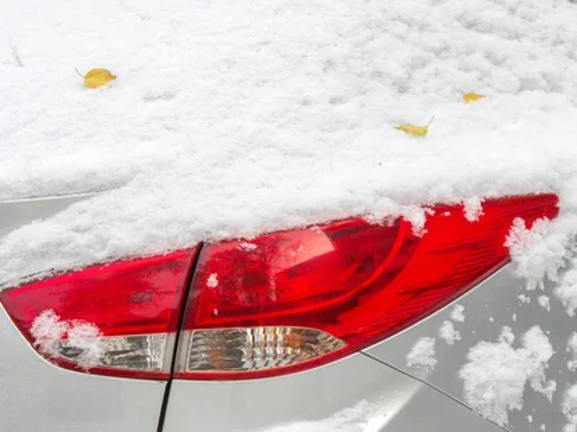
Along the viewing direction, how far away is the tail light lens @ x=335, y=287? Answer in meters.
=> 1.39
